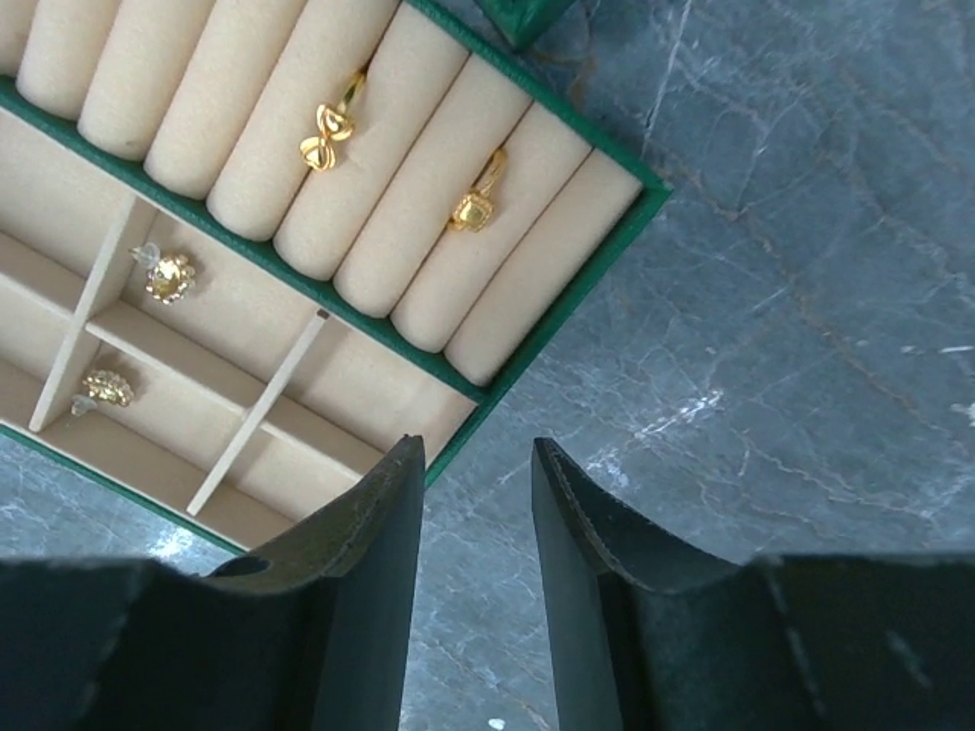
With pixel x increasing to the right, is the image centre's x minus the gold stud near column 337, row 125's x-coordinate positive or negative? positive
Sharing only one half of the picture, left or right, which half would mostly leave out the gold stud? right
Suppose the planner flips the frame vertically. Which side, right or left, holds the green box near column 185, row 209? left
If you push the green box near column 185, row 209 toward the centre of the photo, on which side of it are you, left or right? left
